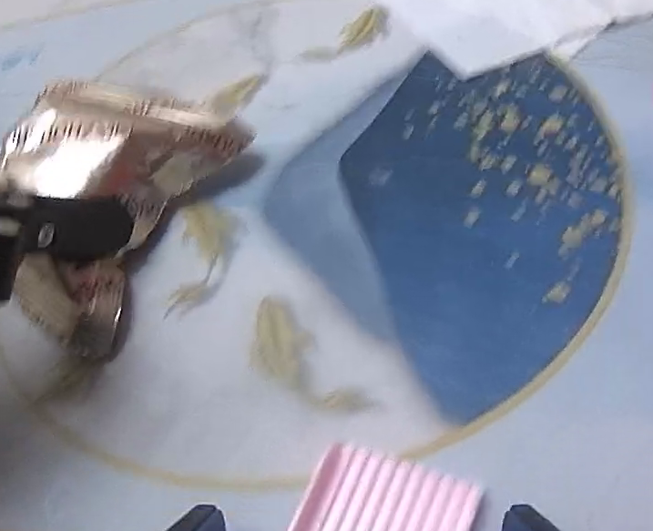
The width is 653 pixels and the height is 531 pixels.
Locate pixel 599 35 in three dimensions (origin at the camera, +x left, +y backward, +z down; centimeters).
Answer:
(-11.9, -27.4, -10.6)

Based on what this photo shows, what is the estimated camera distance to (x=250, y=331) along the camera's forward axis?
205mm

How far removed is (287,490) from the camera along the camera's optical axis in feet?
0.57

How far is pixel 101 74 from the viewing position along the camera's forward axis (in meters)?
0.31

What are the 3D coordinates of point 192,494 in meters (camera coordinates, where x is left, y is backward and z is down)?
(0.037, -0.175, 0.061)

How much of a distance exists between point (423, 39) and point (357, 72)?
0.115ft

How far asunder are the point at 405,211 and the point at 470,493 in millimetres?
99

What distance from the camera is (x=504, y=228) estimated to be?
21.5 cm

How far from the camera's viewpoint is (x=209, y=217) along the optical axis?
0.24m

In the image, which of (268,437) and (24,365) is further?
(24,365)

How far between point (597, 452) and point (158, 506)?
121 millimetres

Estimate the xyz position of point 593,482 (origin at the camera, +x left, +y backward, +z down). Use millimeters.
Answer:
(-70, -161, 55)

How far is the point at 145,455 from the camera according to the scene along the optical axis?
18.4cm

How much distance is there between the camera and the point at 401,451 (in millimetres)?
174

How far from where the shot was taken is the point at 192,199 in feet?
0.80

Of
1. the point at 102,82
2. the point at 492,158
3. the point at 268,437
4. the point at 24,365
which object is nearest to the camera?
the point at 268,437

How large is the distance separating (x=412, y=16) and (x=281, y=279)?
15.1 cm

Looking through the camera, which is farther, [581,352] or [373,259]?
[373,259]

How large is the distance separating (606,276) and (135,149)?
0.510 feet

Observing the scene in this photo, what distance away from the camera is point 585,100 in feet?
0.81

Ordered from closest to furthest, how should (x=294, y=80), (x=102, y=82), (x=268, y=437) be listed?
(x=268, y=437)
(x=294, y=80)
(x=102, y=82)

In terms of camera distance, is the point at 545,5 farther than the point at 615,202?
Yes

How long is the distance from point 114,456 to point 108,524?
0.067ft
